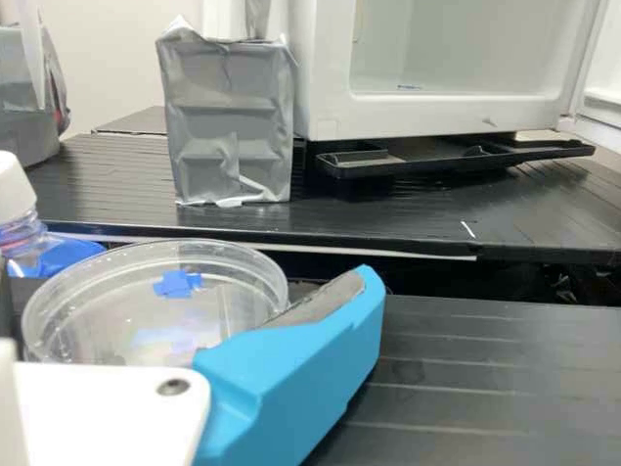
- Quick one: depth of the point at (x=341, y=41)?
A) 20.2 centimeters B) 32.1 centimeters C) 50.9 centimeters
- B) 32.1 centimeters
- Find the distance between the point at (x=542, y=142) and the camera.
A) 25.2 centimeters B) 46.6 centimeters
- B) 46.6 centimeters
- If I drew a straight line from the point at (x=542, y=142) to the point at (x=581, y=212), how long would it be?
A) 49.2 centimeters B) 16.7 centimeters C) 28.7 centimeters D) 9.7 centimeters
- B) 16.7 centimeters
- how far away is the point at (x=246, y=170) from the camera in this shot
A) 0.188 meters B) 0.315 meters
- B) 0.315 meters
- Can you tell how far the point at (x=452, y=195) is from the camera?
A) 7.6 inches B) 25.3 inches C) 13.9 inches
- C) 13.9 inches
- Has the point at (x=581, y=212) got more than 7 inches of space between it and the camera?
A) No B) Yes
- B) Yes
